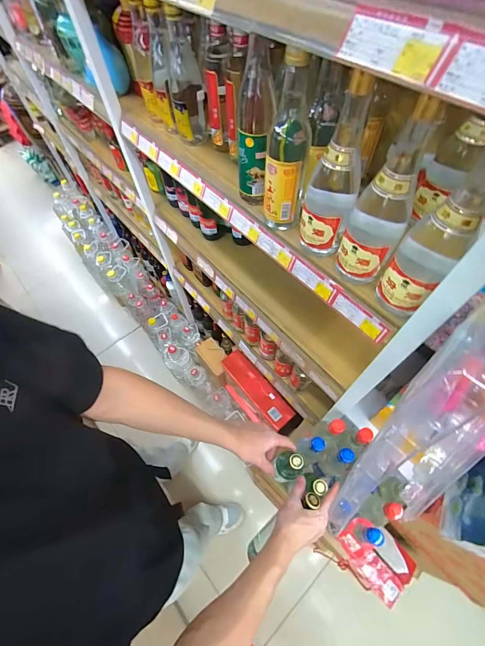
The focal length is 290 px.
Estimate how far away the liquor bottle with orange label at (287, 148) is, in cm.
44.3
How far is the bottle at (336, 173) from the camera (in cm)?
40.9
